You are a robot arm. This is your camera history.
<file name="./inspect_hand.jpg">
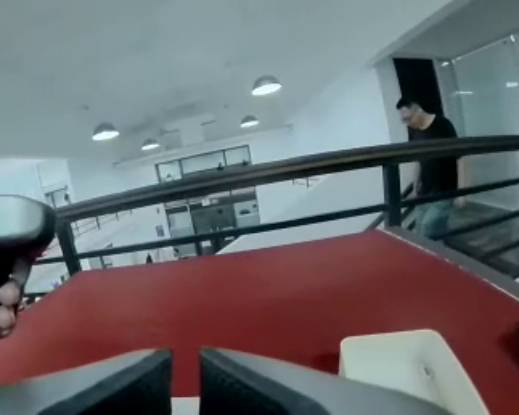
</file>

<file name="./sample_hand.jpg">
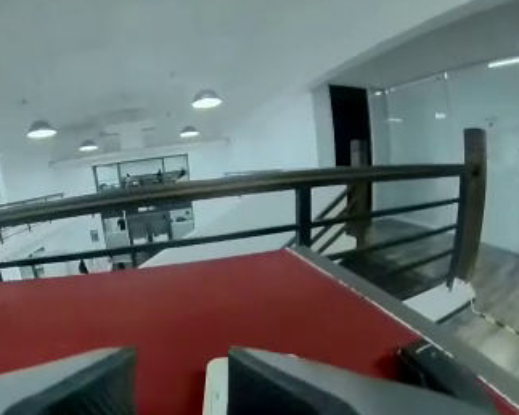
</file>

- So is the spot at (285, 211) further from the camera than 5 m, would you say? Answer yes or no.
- no
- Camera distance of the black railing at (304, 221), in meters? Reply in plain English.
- Depth: 1.11 m.
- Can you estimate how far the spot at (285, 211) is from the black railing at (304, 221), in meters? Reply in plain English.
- Close to 1.70 m.
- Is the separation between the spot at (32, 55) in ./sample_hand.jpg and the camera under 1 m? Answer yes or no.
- no
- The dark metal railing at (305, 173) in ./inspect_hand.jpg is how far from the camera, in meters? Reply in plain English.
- Maybe 0.92 m.
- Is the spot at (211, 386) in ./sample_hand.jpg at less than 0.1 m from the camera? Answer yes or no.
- no
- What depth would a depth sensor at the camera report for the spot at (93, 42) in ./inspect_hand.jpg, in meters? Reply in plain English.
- The spot at (93, 42) in ./inspect_hand.jpg sits about 2.67 m away.
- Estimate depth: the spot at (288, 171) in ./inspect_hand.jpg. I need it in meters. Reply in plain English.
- About 0.90 m from the camera.
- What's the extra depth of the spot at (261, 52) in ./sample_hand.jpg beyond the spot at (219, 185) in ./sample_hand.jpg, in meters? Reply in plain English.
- by 3.25 m
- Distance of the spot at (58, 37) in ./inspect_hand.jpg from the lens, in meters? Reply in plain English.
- 2.23 m or so.
